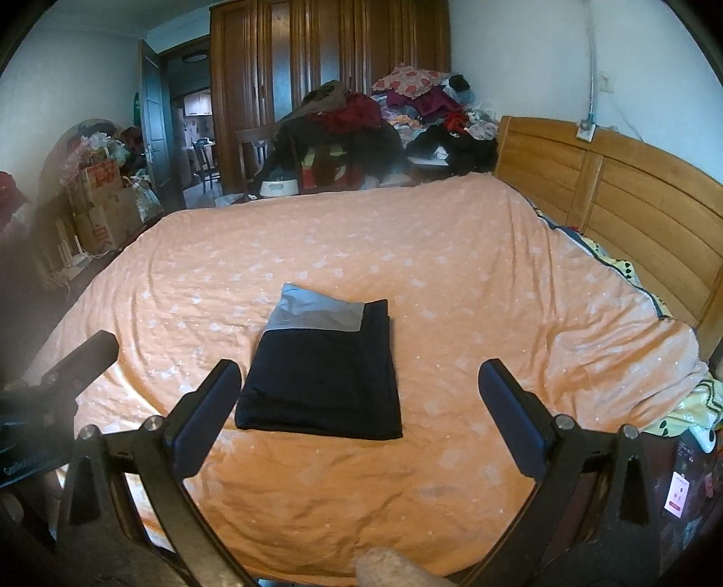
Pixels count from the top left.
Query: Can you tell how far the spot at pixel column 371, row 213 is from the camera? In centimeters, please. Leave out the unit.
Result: 118.0
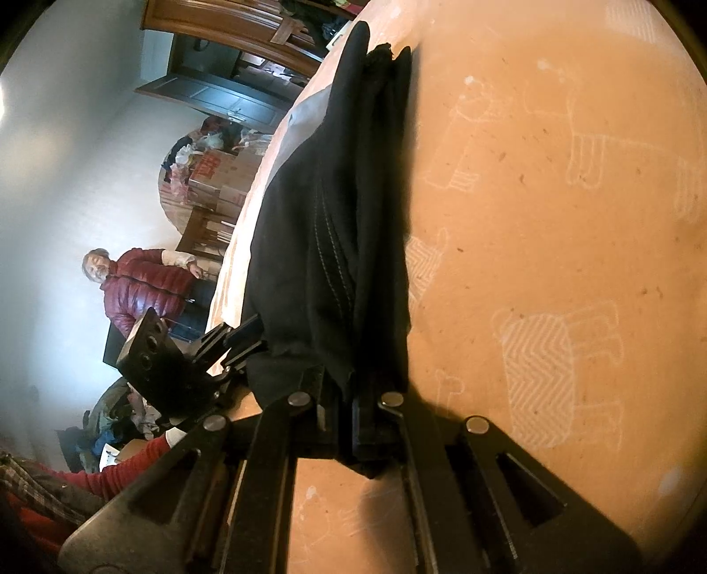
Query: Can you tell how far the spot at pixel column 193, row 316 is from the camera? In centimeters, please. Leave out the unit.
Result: 122.5
